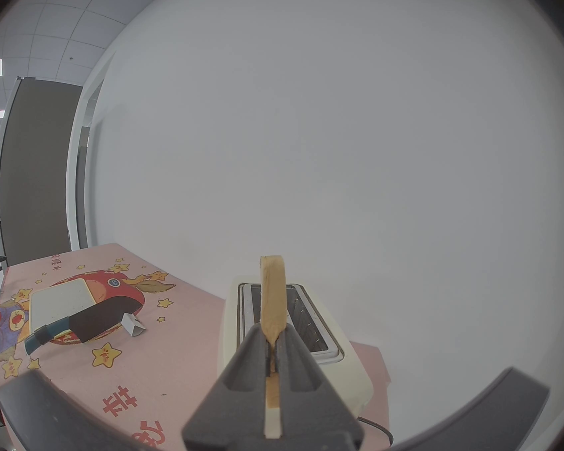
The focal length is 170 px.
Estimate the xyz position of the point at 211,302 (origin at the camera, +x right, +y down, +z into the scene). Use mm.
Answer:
(-189, 205, 413)

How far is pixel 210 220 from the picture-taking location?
1.386 ft

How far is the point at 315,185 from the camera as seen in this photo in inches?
12.93

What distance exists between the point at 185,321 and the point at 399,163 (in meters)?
0.54

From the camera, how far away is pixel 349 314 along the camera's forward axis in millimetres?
330

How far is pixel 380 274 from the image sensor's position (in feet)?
0.98

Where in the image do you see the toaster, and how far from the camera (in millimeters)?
(346, 374), 108 millimeters

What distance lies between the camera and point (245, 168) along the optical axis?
1.234 ft

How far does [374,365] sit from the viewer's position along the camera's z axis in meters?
0.27

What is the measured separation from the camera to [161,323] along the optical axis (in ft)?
0.97

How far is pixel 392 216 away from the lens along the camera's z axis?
0.28m

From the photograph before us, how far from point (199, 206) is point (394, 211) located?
45.0cm

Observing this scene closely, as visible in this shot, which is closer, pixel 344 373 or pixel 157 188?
pixel 344 373

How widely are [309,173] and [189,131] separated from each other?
14.77 inches

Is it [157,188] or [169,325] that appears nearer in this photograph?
[169,325]

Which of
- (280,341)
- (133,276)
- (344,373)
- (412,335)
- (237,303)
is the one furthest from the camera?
(133,276)

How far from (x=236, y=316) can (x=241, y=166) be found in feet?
1.04

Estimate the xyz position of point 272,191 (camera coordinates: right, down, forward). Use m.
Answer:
(-0.019, -0.071, 0.358)
